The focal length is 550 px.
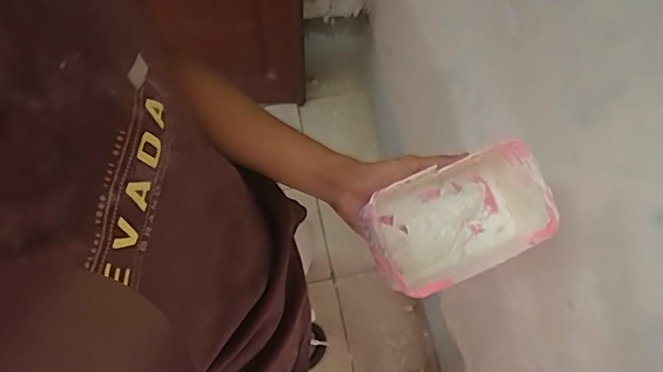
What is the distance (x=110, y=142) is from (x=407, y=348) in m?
1.403

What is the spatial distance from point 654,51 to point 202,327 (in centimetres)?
44.7

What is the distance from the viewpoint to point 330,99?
181.6 cm

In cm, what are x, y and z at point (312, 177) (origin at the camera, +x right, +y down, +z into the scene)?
(-2.0, -1.0, 59.2)

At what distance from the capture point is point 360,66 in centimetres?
173.6

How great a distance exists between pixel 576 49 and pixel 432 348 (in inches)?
43.38

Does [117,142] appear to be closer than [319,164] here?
Yes

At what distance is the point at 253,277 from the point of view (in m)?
0.481

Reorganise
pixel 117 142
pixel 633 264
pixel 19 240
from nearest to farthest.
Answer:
pixel 19 240
pixel 117 142
pixel 633 264

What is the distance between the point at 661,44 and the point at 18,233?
50.4 centimetres

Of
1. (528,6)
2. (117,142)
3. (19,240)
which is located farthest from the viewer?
(528,6)

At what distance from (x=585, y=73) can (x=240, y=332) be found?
0.457m

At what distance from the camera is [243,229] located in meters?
0.480

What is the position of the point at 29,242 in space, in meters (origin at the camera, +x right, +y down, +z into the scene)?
(-0.129, 0.024, 0.236)

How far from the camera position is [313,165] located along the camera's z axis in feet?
1.933

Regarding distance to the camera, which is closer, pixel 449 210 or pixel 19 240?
pixel 19 240

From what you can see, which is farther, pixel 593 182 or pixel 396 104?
pixel 396 104

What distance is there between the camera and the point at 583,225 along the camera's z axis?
656 mm

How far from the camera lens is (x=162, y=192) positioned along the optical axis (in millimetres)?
337

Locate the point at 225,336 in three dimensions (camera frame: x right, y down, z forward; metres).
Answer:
(-0.082, 0.117, 0.429)

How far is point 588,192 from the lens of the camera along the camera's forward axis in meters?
0.634

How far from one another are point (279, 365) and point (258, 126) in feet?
0.772

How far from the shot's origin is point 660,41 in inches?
18.84
